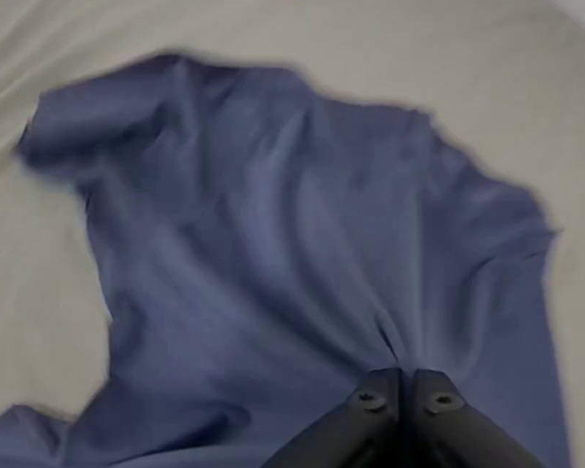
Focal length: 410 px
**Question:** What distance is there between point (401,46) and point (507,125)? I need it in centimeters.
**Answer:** About 15.7 centimeters.

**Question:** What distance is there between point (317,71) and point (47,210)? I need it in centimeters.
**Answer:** About 26.6 centimeters.

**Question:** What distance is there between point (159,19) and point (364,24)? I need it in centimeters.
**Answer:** About 23.9 centimeters.

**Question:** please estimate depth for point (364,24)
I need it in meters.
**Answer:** I'd estimate 0.445 meters.

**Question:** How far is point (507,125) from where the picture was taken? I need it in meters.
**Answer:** Estimated at 0.399 meters.

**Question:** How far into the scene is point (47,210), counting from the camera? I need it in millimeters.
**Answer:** Approximately 255 millimeters.

